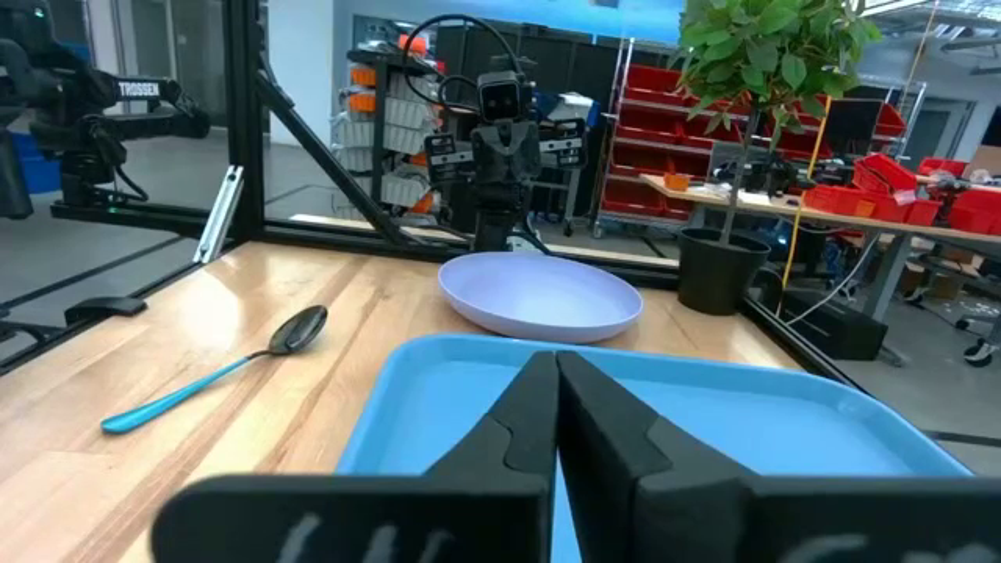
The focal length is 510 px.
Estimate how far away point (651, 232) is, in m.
3.90
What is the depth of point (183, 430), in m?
0.33
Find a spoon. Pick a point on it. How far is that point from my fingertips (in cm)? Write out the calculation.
Where the fingertips would meet: at (551, 370), depth ≈ 10.9 cm
Spoon: at (297, 333), depth ≈ 44.2 cm
Ahead = object depth − fingertip depth = 44.2 − 10.9 = 33.3 cm
Right of the fingertips ≈ -18.9 cm
Down from the fingertips ≈ 2.5 cm
Distance = √(ahead² + right² + down²) = √(33.3² + (-18.9)² + 2.5²) = 38.4 cm
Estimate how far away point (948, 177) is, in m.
2.39
